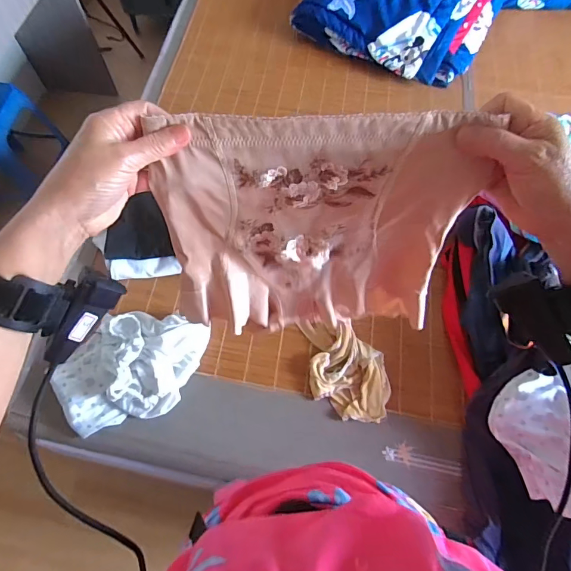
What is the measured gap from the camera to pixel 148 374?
77.2cm

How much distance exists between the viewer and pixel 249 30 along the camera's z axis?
50.74 inches

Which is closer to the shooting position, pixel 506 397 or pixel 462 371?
pixel 506 397

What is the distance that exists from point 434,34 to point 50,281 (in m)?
1.249

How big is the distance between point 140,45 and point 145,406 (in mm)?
2162

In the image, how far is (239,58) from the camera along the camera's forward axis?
121.7 centimetres

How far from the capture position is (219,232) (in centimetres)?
39.6

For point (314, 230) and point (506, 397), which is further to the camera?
point (506, 397)

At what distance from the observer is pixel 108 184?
278 mm

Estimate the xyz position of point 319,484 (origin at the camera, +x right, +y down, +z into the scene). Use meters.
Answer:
(0.032, 0.199, 0.437)

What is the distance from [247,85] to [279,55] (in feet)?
0.597

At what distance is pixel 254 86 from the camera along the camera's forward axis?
3.792ft

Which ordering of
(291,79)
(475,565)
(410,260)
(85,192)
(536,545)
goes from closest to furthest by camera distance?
(85,192)
(475,565)
(410,260)
(536,545)
(291,79)

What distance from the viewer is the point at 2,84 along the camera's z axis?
126.1 centimetres

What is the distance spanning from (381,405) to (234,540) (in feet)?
1.853

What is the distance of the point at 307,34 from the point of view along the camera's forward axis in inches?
48.03

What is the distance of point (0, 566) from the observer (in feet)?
3.505

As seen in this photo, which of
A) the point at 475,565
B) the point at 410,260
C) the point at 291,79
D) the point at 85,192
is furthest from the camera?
the point at 291,79

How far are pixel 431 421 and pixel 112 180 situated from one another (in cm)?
74.7

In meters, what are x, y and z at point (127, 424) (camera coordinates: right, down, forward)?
(-0.320, 0.276, 0.829)

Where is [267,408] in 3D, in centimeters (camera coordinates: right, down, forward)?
(-3.9, 24.2, 83.7)

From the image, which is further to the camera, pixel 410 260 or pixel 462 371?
pixel 462 371

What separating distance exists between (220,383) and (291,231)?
20.47 inches
